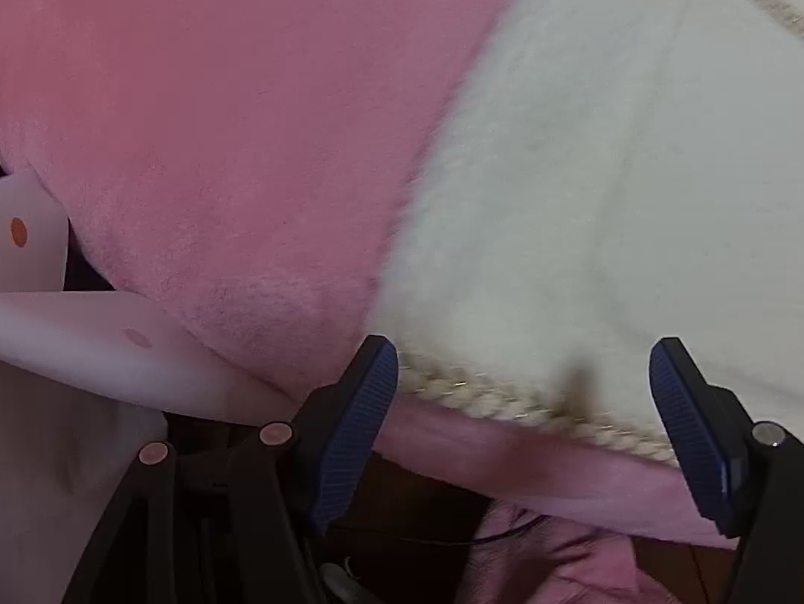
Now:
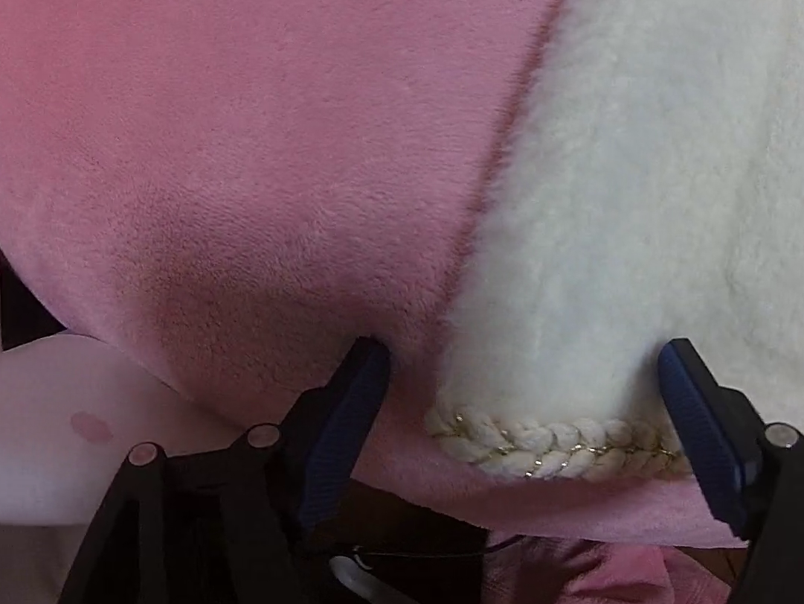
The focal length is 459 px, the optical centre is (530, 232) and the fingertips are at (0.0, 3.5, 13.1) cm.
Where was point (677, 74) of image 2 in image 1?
[540, 120]
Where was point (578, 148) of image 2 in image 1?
[458, 166]
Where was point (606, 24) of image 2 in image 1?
[482, 89]
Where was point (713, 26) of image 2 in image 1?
[575, 85]
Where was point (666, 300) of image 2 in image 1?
[537, 280]
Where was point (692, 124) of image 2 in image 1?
[555, 154]
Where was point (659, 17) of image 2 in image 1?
[524, 82]
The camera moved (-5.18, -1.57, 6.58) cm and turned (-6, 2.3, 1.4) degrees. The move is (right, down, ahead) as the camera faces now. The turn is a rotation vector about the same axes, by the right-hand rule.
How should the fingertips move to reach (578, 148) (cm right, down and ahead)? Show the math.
In image 1: (458, 166)
Lens distortion: small
Corrected for the turn = (458, 166) rotated by (6, -2.3, -1.4) degrees = (435, 117)
Parallax in x = 435 − 578 = -143 px
Pixels from centre = 435 − 530 = -95 px
Depth = (focal length × move right − pixels from centre × move ahead) / parallax = (459 × (-5.18) − (-95) × 6.58) / (-143) = (-2377.62 − (-625.1)) / (-143) = -1752.52 / (-143) = 12.3 cm
Right of the camera = (x − centre x) × depth / focal length = (578 − 530) × 12.3 / 459 = 1.3 cm
Down from the camera = (y − centre y) × depth / focal length = (148 − 232) × 12.3 / 459 = -2.3 cm
From the fingertips = (right, down, depth) − fingertips = (1.3, -2.3, 12.3) − (0.0, 3.5, 13.1) = (1.3, -5.8, -0.8) cm
Would closing now pinch that exact spot? no
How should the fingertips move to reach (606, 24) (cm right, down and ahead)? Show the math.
In image 1: (482, 89)
Lens distortion: significant, but it mostly cancels in the depth
Corrected for the turn = (482, 89) rotated by (6, -2.3, -1.4) degrees = (457, 35)
Parallax in x = 457 − 606 = -149 px
Pixels from centre = 457 − 530 = -73 px
Depth = (focal length × move right − pixels from centre × move ahead) / parallax = (459 × (-5.18) − (-73) × 6.58) / (-149) = (-2377.62 − (-480.34)) / (-149) = -1897.28 / (-149) = 12.7 cm
Right of the camera ≈ 2.3 cm
Down from the camera ≈ -6.3 cm
From the fingertips = (right, down, depth) − fingertips = (2.3, -6.3, 12.7) − (0.0, 3.5, 13.1) = (2.3, -9.8, -0.4) cm
Would closing now pinch that exact spot? no
